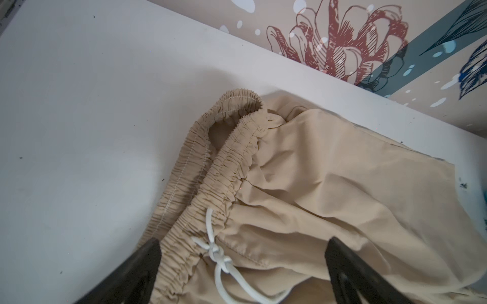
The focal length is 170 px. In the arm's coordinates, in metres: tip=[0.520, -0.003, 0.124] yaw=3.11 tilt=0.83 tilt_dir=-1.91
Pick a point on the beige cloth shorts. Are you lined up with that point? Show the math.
Beige cloth shorts: pixel (298, 178)
Spot straight below the gripper: (215, 230)
Offset right in the image ≈ 0.109 m
Offset up in the image ≈ 0.052 m
Image right, in the arm's axes = (cos(yaw), sin(yaw)) = (cos(3.11), sin(3.11)) = (-1.000, 0.032)
Image up, in the arm's axes = (-sin(yaw), cos(yaw)) = (-0.032, -1.000)
Move = offset right * image right + offset up * image up = 0.109 * (-1.000, 0.032) + 0.052 * (-0.032, -1.000) = (-0.111, -0.049) m
New position = tip + move = (0.520, -0.003) + (-0.111, -0.049) = (0.409, -0.052) m
Distance to move = sqrt((-0.111)^2 + (-0.049)^2) = 0.121 m
Lined up (within 0.02 m)? 0.121 >= 0.02, so no
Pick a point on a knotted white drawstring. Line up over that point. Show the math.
Knotted white drawstring: pixel (224, 262)
Spot straight below the gripper: (215, 230)
Offset right in the image ≈ 0.007 m
Offset up in the image ≈ -0.024 m
Image right, in the arm's axes = (cos(yaw), sin(yaw)) = (cos(3.11), sin(3.11)) = (-1.000, 0.032)
Image up, in the arm's axes = (-sin(yaw), cos(yaw)) = (-0.032, -1.000)
Move = offset right * image right + offset up * image up = 0.007 * (-1.000, 0.032) + (-0.024) * (-0.032, -1.000) = (-0.006, 0.024) m
New position = tip + move = (0.520, -0.003) + (-0.006, 0.024) = (0.514, 0.021) m
Distance to move = sqrt((-0.006)^2 + 0.024^2) = 0.025 m
Lined up to begin with (within 0.02 m)? 0.025 >= 0.02, so no
